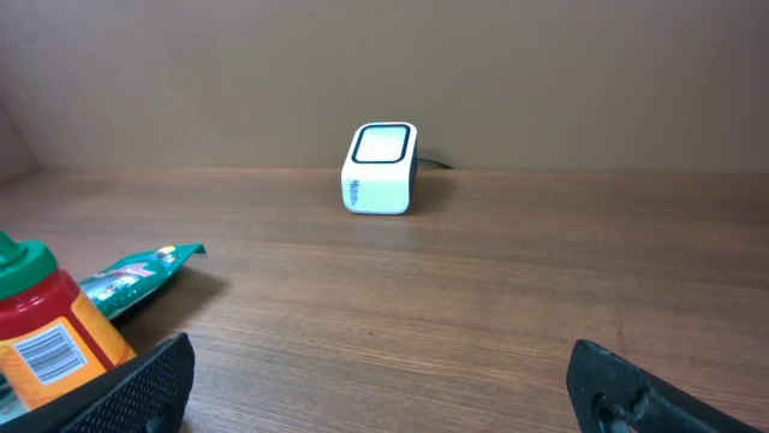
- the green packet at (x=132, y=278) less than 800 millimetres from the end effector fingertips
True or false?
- True
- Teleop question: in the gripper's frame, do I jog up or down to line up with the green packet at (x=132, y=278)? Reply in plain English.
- It's down.
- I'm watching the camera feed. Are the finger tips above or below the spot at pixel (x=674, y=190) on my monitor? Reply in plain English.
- The finger tips appear below the spot at pixel (x=674, y=190) in the photo.
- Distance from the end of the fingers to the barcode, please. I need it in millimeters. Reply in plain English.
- It measures 242 millimetres.
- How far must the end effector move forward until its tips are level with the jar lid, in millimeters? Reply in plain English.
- About 118 millimetres.
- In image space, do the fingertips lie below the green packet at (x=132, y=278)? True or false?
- True.
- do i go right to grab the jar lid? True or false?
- False
